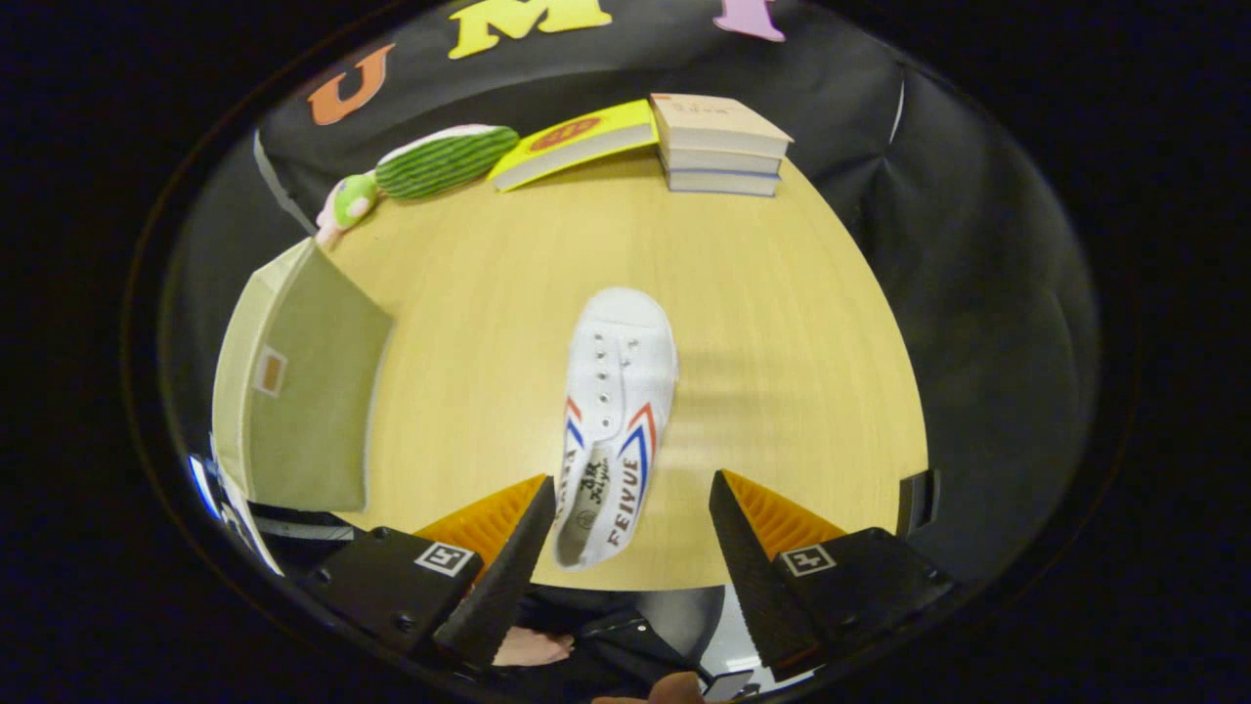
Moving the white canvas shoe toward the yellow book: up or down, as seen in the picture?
up
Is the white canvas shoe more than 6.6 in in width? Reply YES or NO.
NO
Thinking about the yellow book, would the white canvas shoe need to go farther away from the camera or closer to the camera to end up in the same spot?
farther
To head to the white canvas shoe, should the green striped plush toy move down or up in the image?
down
